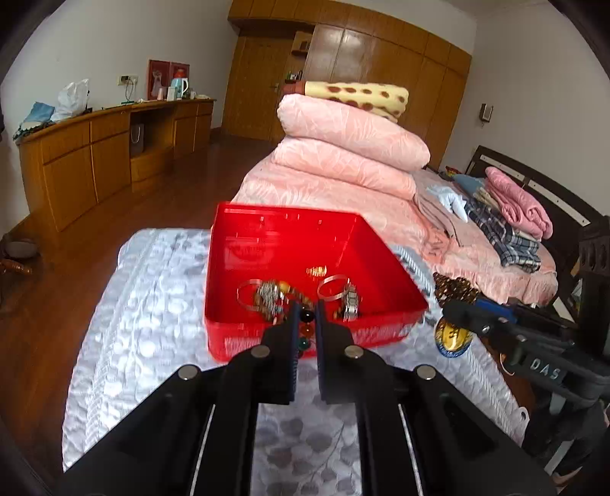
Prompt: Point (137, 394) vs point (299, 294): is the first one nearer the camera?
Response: Yes.

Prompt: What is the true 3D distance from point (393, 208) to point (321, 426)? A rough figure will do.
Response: Somewhere around 839mm.

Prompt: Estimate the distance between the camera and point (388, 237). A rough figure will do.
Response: It's roughly 799mm from the lens.

